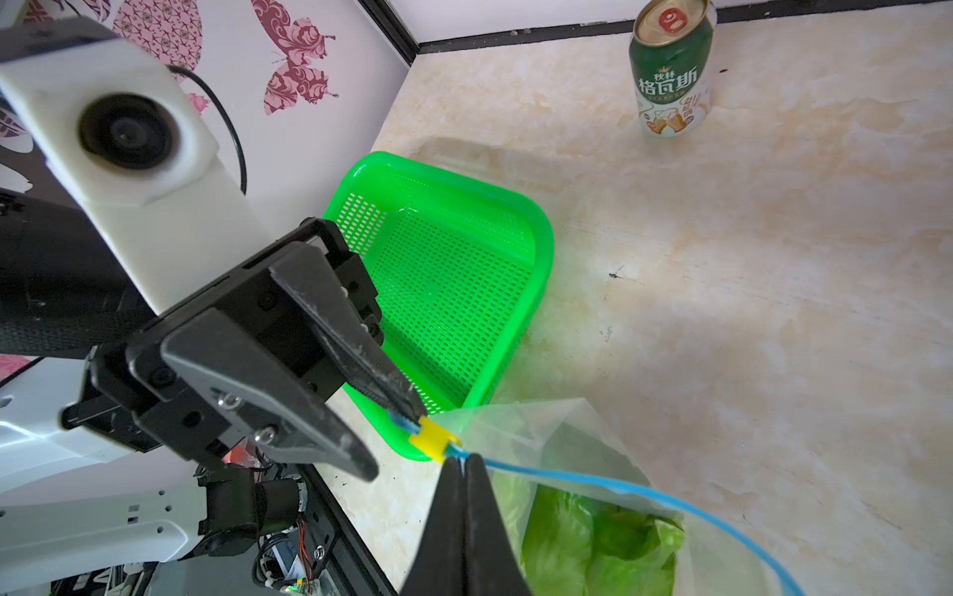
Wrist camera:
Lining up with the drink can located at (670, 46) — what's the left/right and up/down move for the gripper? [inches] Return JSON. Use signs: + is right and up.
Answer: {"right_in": 6.8, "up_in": 5.0}
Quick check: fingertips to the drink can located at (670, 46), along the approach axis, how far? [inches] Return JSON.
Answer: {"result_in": 10.3}
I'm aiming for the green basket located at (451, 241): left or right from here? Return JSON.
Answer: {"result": "left"}
